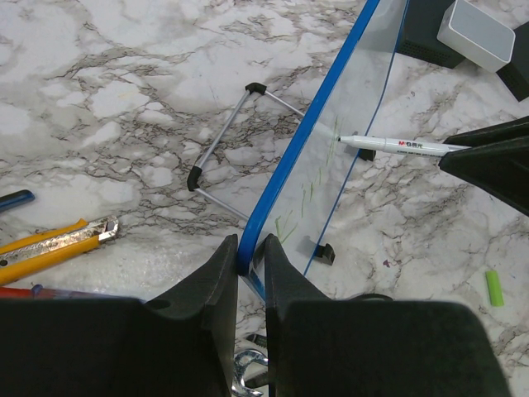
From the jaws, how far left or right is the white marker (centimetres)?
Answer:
9.2 cm right.
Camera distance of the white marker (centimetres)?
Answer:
Approx. 21.1 cm.
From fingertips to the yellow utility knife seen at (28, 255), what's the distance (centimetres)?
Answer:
Approx. 23.5 cm.
